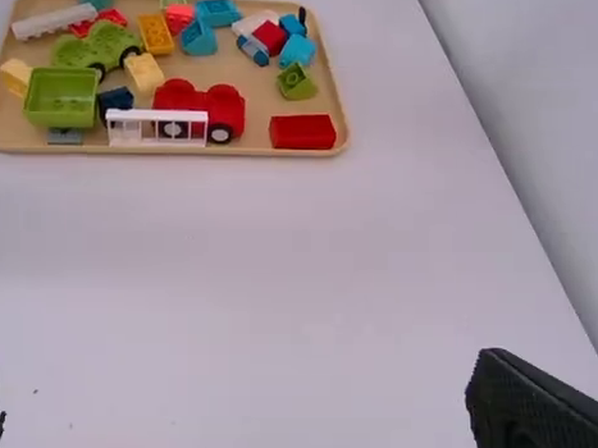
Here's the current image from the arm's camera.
The estimate for the length of the red rectangular block at 305,132 is 69 mm.
Width-wise, the green box at 60,97 comes in at 64 mm.
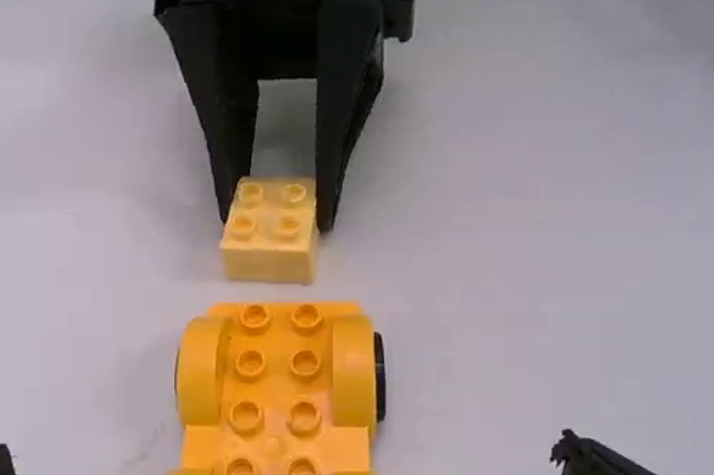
Width-wise, the small yellow block at 269,244 comes in at 33 mm.
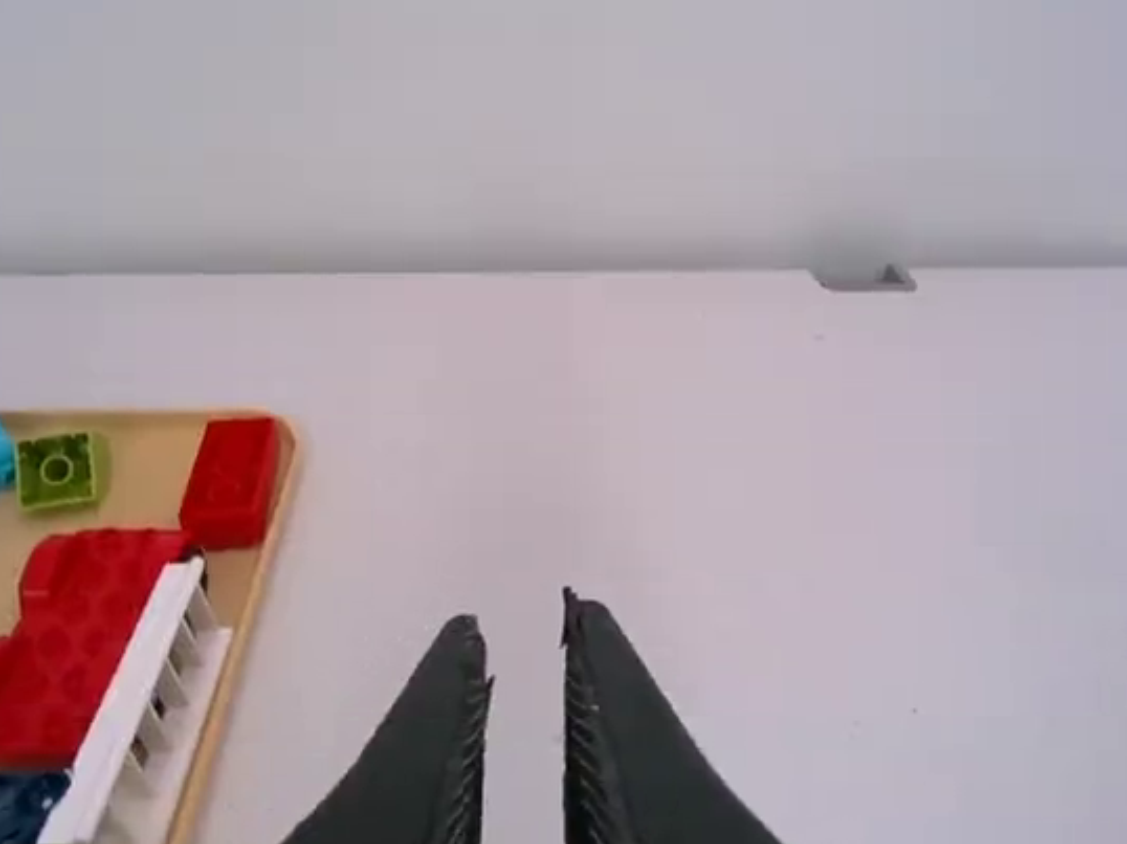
Width-wise, the block at 233,482 comes in at 36 mm.
